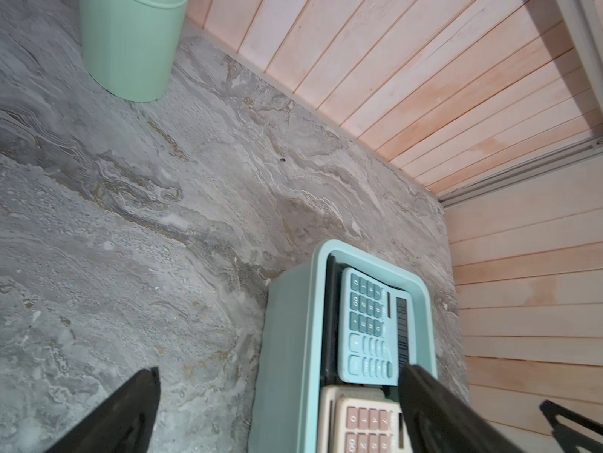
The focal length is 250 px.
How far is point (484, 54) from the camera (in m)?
0.475
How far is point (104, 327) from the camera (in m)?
0.269
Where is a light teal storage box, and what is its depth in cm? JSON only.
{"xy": [130, 30], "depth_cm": 26.2}
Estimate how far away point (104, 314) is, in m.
0.272
